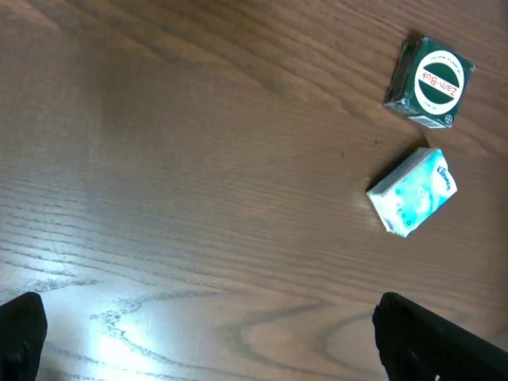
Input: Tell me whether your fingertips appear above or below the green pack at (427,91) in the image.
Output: below
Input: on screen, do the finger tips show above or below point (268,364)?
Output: above
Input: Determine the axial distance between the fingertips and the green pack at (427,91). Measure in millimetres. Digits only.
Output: 245
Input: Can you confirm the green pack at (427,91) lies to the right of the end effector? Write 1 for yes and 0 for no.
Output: 1
